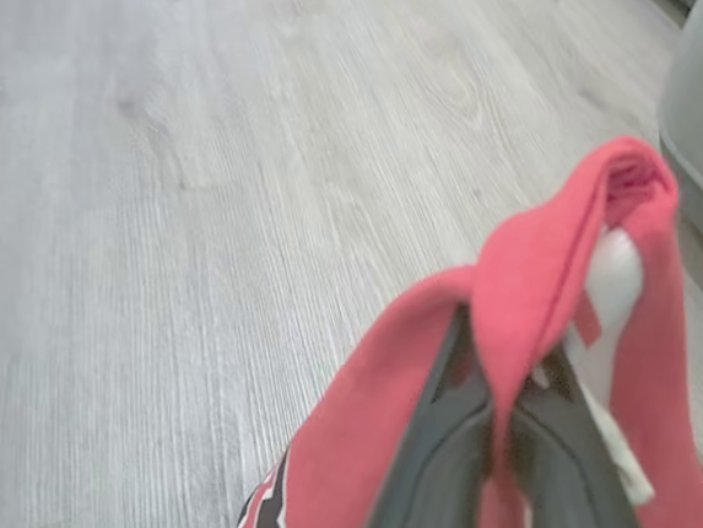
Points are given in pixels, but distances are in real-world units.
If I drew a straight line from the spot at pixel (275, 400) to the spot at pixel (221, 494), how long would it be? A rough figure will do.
Close to 8 cm.
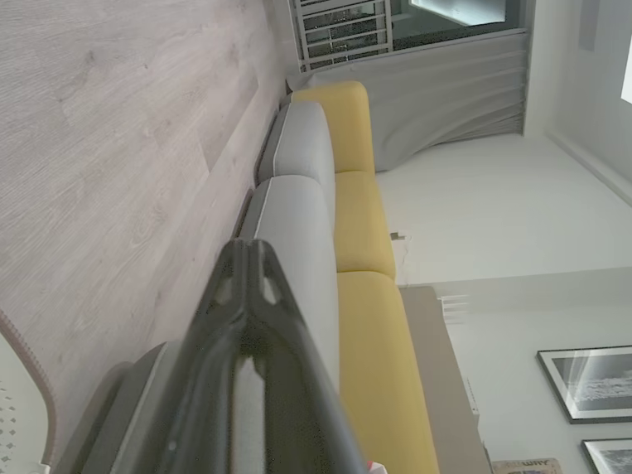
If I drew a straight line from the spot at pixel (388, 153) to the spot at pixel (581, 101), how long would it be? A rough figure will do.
Close to 160 cm.
